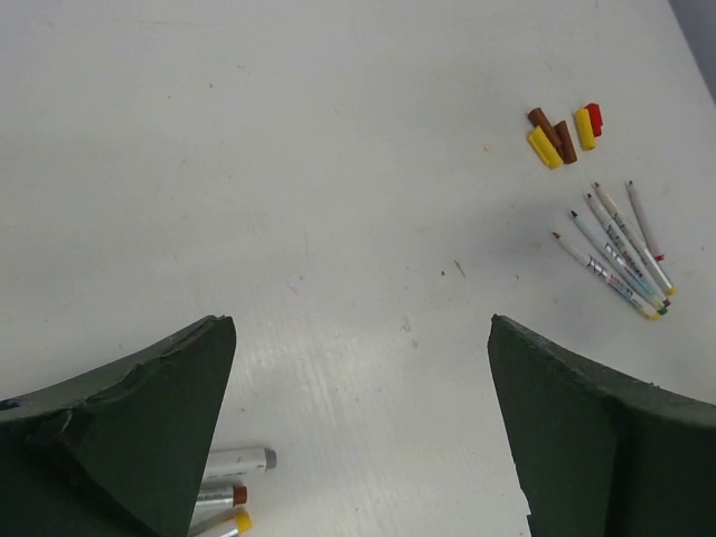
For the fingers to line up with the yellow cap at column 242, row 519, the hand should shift 2.4 inches to the left.
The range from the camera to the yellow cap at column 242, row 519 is 9.1 inches.
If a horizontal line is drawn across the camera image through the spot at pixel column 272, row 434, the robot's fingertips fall above it.
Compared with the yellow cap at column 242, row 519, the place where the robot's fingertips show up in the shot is higher.
